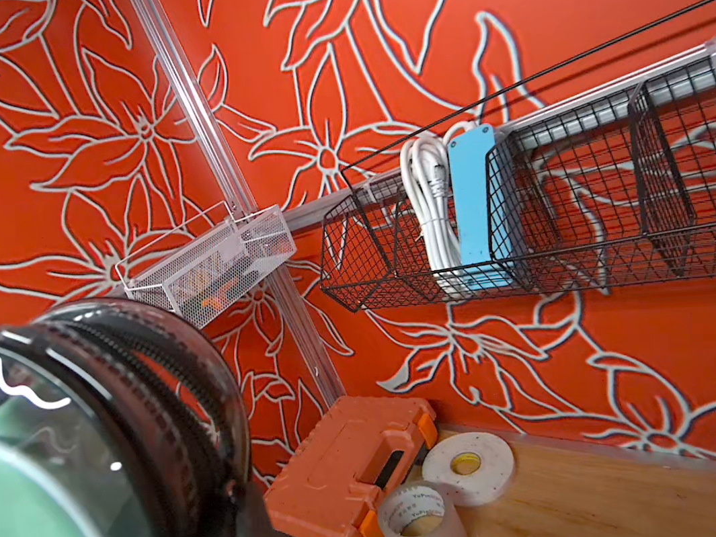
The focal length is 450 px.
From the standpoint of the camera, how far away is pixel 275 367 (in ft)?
2.951

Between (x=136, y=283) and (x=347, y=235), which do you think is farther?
(x=347, y=235)

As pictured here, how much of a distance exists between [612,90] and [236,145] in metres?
0.566

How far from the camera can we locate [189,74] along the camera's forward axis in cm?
78.7

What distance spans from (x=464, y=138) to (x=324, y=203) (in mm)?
269

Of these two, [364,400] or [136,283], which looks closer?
[136,283]

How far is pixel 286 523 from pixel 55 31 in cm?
80.6

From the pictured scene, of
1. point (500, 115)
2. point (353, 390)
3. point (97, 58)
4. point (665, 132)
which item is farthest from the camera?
point (353, 390)

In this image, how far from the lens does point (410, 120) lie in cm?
62.7

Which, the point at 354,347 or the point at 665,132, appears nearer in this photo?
the point at 665,132

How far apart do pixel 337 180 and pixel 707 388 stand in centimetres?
48.8

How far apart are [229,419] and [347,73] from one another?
609 mm

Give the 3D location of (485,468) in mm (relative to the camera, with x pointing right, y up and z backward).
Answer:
(161, -254, -697)

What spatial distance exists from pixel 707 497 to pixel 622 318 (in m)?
0.178

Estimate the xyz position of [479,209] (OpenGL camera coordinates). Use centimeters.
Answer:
(11.3, 5.7, -50.3)

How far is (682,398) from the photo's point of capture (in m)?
0.633

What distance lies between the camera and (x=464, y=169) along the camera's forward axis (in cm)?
52.5

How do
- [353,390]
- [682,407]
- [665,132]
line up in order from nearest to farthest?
[665,132]
[682,407]
[353,390]

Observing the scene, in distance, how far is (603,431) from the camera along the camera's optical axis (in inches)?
27.68

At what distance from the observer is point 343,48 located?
0.623 metres

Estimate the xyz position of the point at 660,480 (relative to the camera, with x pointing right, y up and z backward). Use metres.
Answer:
(0.317, -0.218, -0.614)

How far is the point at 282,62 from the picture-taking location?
681mm

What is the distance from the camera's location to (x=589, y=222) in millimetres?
583
